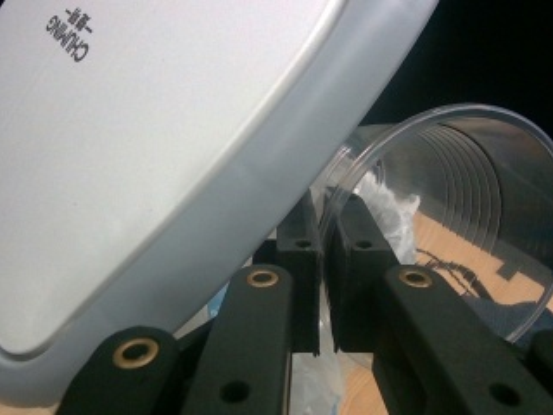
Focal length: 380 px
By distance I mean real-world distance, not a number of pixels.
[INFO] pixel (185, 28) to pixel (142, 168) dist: 36 mm
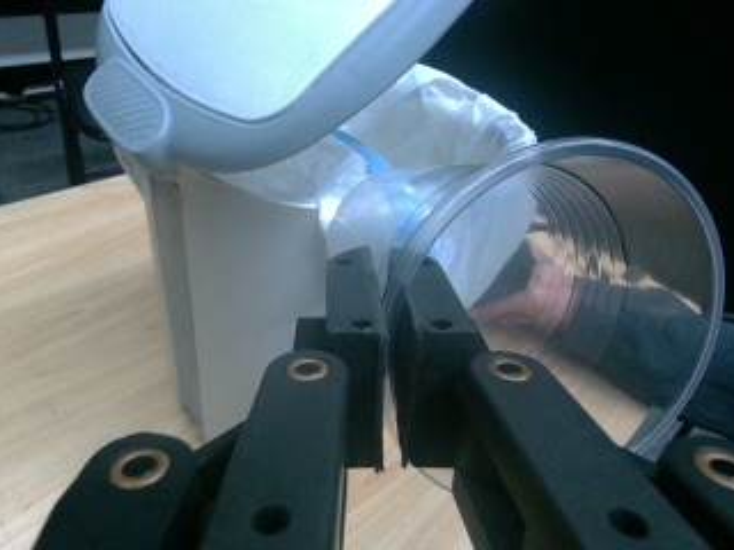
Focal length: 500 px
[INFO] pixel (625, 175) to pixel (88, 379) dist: 393 mm
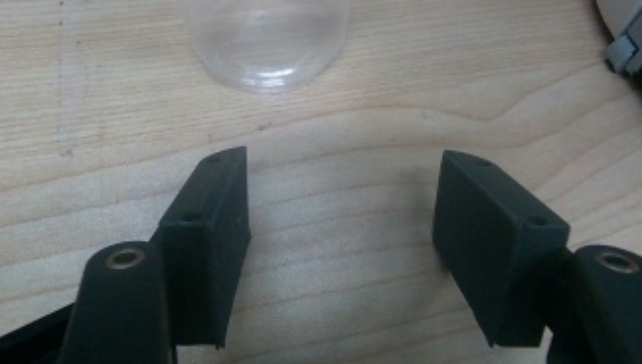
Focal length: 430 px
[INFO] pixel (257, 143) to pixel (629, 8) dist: 118 mm
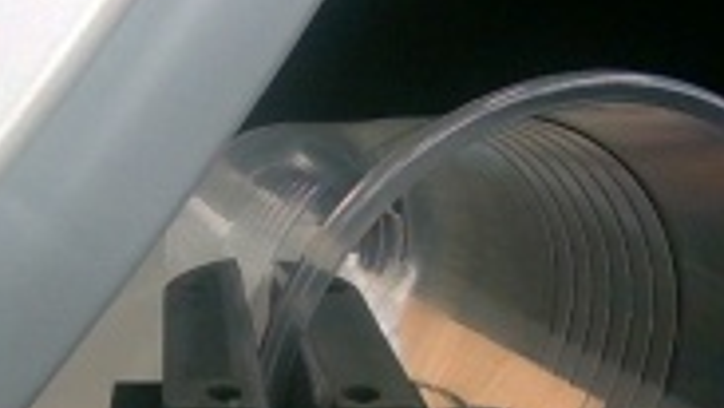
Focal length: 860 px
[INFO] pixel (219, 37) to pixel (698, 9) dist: 837 mm
